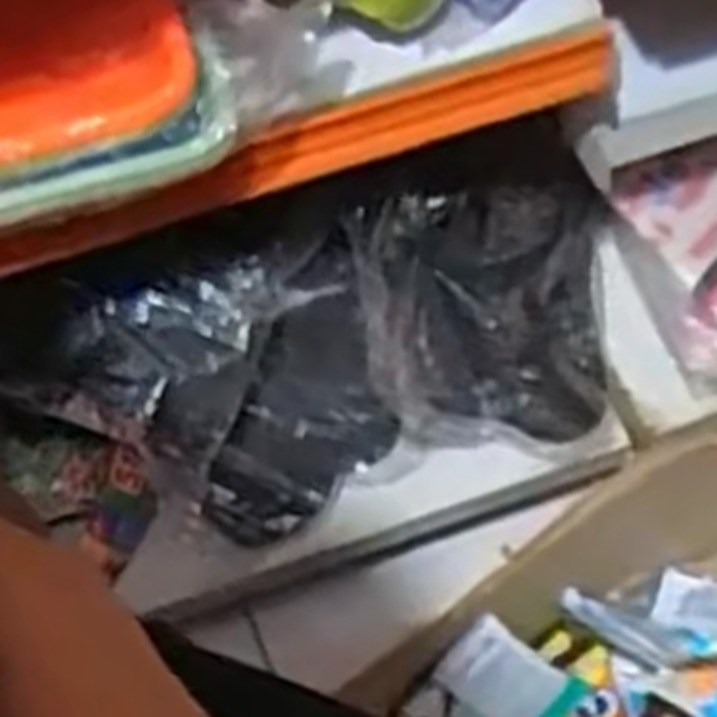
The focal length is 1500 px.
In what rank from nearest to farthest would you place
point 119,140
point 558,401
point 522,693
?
point 119,140, point 522,693, point 558,401

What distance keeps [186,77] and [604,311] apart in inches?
15.26

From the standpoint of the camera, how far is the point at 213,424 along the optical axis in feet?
2.951

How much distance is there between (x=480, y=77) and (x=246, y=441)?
0.888 ft

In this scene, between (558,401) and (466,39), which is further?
(558,401)

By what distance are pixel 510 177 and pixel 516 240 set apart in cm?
4.3

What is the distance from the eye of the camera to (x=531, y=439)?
3.209 feet

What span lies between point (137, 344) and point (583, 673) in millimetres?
337

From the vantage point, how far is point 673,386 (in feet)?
3.310

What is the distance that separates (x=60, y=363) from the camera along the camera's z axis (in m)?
0.879

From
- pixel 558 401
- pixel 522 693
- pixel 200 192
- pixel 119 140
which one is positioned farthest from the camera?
pixel 558 401

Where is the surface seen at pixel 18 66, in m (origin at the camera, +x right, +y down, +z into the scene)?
(-0.163, -0.140, 0.720)

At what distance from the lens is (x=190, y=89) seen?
0.739 meters

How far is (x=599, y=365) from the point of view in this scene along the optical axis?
998mm

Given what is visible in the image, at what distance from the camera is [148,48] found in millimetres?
738

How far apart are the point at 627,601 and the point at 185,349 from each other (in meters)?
0.357

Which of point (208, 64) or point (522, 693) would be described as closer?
point (208, 64)

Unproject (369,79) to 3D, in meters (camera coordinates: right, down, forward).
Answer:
(0.006, -0.155, 0.832)

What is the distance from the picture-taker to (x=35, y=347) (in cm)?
88.4

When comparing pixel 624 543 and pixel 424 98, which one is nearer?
pixel 424 98

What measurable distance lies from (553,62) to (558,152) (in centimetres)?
19.6

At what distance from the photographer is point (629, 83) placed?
36.24 inches

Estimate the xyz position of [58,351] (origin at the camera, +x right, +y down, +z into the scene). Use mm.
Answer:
(-176, -4, 883)
